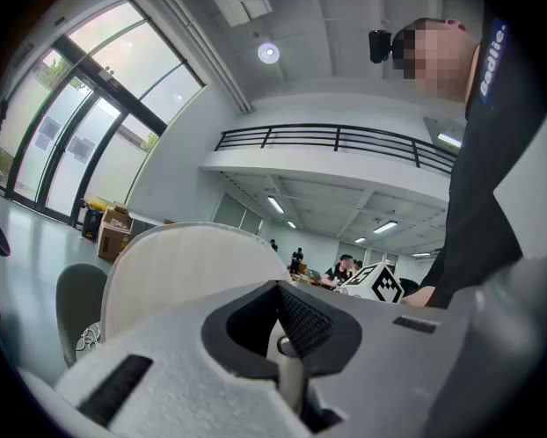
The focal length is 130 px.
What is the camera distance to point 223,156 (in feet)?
8.878

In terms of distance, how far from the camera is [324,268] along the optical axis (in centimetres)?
518.9

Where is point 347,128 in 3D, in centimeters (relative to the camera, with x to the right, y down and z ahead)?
(141.2, -172.1, 203.8)

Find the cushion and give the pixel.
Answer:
(174, 274)

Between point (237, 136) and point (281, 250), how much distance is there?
4.649 meters

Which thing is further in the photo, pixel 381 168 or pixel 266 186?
pixel 266 186

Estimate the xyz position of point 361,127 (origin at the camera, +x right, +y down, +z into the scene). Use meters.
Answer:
(1.648, -1.721, 1.933)

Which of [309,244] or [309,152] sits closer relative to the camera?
[309,152]

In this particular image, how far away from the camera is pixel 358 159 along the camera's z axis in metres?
1.687

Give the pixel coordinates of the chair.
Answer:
[77, 304]

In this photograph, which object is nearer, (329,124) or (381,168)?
(381,168)

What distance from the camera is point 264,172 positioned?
2405 mm

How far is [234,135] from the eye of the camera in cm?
310.7

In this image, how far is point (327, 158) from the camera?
185.8cm

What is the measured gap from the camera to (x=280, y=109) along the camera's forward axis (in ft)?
9.768

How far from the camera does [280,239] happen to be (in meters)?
5.931

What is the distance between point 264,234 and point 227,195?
2731 millimetres

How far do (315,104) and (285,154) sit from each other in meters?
2.014

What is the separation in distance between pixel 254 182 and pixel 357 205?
2.694m
